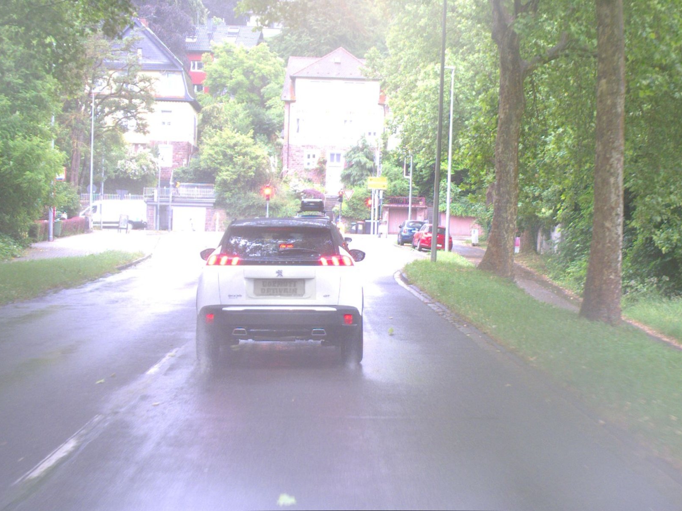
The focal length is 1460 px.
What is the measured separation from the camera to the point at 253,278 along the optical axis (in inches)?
571

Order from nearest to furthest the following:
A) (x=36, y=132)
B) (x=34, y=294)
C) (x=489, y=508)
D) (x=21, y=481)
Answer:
1. (x=489, y=508)
2. (x=21, y=481)
3. (x=34, y=294)
4. (x=36, y=132)

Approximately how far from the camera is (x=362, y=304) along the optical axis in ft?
47.9

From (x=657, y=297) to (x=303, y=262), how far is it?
111 feet

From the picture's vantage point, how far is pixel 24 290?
26616mm

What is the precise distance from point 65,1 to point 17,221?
61.4 ft

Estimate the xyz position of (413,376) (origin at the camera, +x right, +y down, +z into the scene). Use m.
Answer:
(0.71, 1.19, 14.41)

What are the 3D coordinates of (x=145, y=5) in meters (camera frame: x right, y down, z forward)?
(-4.08, -5.20, 30.56)

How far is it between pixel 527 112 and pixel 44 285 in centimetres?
1453

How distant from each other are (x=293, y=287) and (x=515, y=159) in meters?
23.6

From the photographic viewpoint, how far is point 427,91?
78397 mm

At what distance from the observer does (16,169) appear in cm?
5200

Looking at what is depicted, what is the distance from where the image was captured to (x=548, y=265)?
6726 centimetres

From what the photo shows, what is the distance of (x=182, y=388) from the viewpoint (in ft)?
47.2

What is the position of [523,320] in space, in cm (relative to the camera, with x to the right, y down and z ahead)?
(258, 91, 2060)

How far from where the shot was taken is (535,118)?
41.2 meters

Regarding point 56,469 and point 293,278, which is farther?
point 293,278

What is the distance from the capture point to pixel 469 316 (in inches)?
904

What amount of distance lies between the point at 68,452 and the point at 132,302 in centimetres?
493

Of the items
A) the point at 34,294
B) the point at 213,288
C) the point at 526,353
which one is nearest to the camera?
the point at 213,288

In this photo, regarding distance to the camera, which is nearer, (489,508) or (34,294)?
(489,508)

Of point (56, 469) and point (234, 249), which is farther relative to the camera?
point (234, 249)

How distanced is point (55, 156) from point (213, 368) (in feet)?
126
